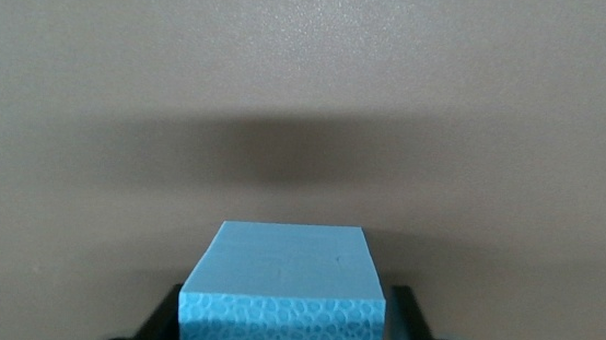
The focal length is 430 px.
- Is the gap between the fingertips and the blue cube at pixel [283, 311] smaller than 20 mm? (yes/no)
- no
